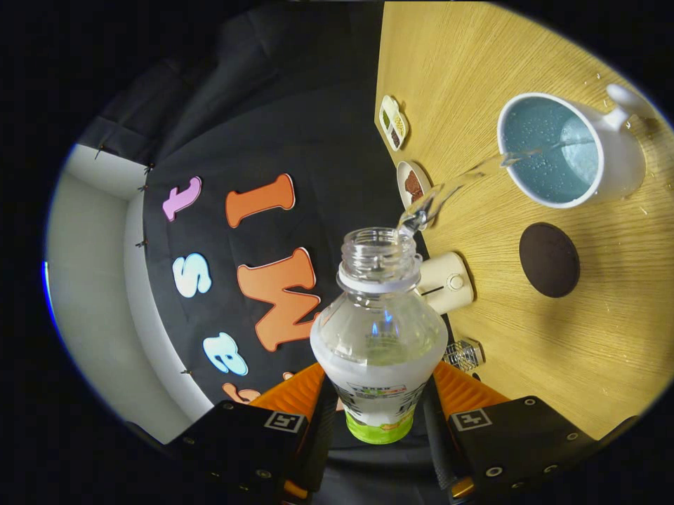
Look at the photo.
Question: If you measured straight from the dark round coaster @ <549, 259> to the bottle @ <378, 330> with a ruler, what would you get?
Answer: Around 24.4 cm

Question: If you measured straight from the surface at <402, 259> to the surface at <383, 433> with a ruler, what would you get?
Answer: Around 15.5 cm

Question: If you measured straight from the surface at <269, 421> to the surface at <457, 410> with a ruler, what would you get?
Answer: Around 7.8 cm

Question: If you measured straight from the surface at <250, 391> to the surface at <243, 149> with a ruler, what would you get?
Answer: Around 114.1 cm

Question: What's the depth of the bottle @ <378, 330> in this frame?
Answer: Around 8.1 cm

